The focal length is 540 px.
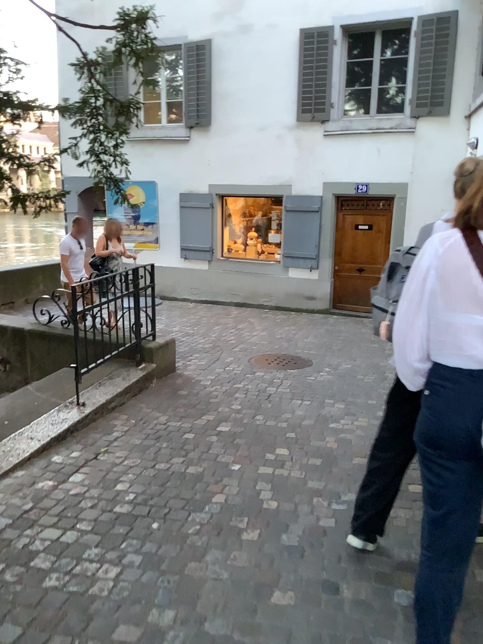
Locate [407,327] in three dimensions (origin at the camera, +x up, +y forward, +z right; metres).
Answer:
(-0.04, 1.56, 0.49)

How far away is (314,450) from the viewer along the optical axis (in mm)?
3545

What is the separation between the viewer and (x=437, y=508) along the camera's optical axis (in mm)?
1585

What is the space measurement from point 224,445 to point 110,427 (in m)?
0.91

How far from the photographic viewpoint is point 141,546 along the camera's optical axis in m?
2.49

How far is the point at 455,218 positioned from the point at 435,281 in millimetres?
188

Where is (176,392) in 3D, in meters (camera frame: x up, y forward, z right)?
(-0.70, 4.84, -0.58)

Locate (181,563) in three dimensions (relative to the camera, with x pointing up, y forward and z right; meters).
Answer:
(-1.09, 2.35, -0.26)

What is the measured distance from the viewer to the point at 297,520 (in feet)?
8.82

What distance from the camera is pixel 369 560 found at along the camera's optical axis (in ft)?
7.77

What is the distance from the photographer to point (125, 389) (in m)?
4.68

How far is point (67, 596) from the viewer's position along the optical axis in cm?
213

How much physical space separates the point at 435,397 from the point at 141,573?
1.51 m

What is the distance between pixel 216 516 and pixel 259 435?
44.0 inches

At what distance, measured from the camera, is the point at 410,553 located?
8.02 feet

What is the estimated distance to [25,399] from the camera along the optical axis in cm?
428

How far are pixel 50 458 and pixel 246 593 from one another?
179 centimetres
